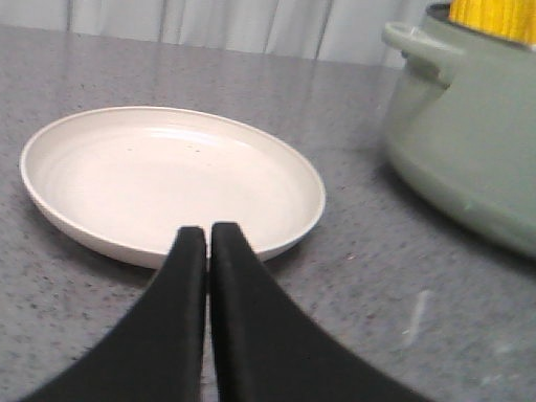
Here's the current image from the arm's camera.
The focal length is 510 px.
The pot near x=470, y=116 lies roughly 28.2 cm from the fingertips.
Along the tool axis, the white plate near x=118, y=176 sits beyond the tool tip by 20.9 cm.
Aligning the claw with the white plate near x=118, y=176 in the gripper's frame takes 5.3 cm left and 8.0 cm down.
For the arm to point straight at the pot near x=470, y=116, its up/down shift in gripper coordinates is 4.1 cm down.
